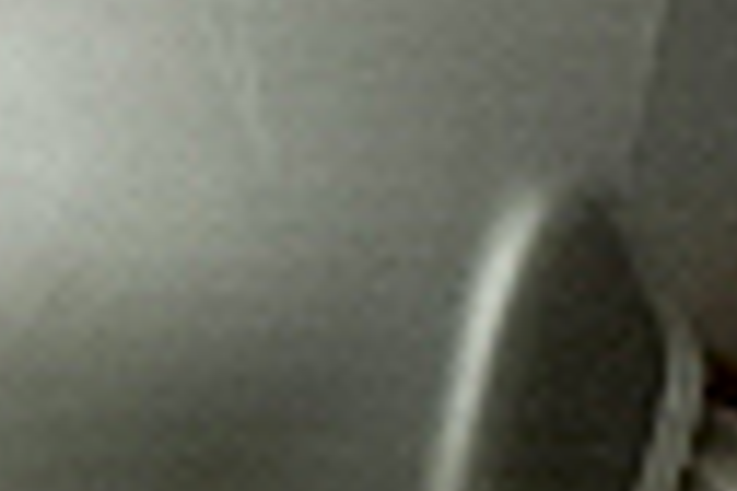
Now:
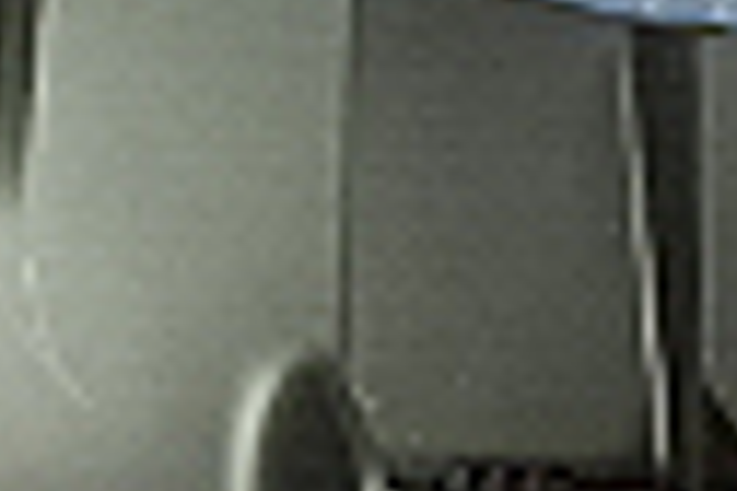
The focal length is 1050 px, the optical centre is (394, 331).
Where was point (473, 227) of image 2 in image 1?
out of view
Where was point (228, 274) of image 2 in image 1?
[508, 40]
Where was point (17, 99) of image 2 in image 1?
out of view
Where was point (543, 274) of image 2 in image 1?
out of view
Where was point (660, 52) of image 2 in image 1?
out of view
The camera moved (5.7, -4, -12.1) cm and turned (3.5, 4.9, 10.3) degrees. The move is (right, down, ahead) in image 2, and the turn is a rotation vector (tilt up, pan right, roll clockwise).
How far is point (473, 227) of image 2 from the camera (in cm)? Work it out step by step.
Match in image 1: out of view, so can't triangulate
Estimated depth ≈ 49.5 cm
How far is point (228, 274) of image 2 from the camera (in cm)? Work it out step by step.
Match in image 1: (508, 40)
Lens distortion: small
With the camera's turn undone = (508, 40) rotated by (-3.5, -4.9, -10.3) degrees = (370, 101)
Parallax in y = 101 - 274 = -173 px
Pixels from centre = 101 - 331 = -230 px
Depth = (focal length · move down - pixels from centre · move ahead) / parallax = (1050 · (-4) - (-230) · (-12.1)) / (-173) = (-4200 - 2783) / (-173) = -6983 / (-173) = 40.4 cm
